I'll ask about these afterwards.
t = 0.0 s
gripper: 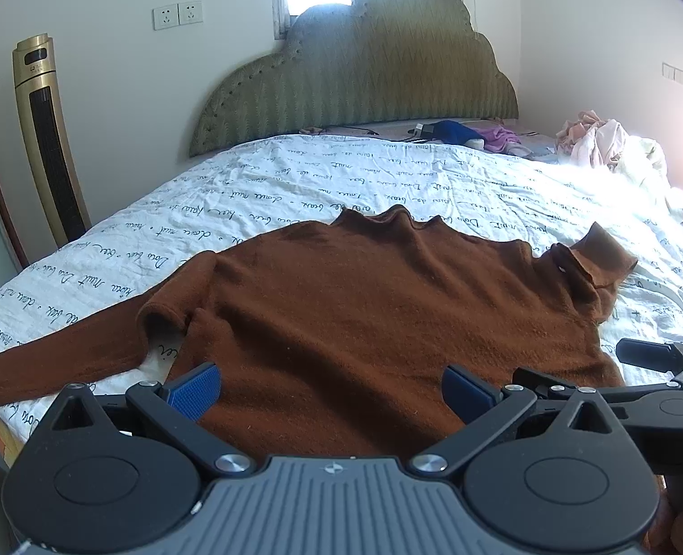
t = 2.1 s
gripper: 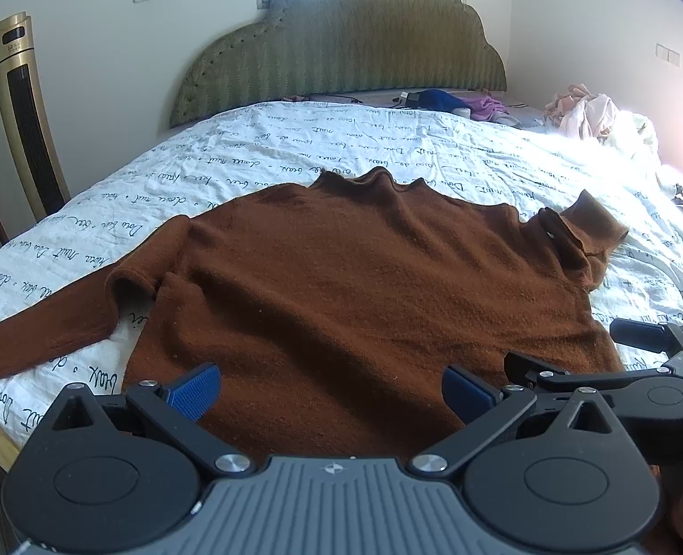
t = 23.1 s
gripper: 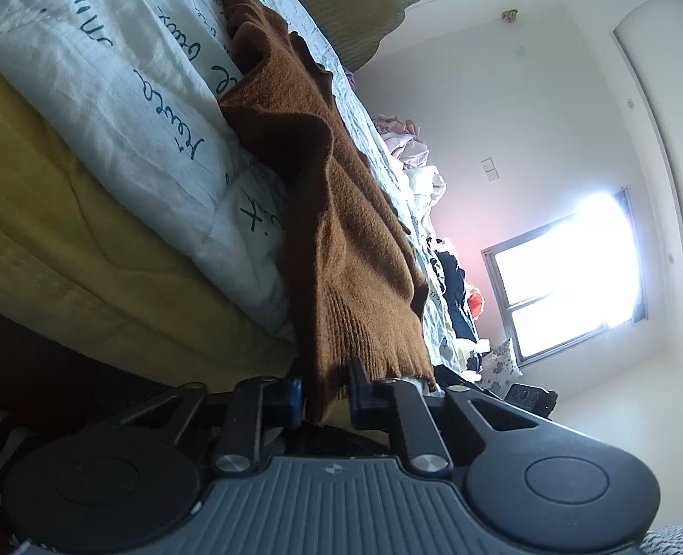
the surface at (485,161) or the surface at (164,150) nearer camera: surface at (164,150)
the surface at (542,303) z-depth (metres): 2.479
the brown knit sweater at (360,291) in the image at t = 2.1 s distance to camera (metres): 0.279
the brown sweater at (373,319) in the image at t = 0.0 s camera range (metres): 0.305
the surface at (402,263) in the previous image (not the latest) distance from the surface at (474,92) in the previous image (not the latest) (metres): 1.914
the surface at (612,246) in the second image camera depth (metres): 0.345
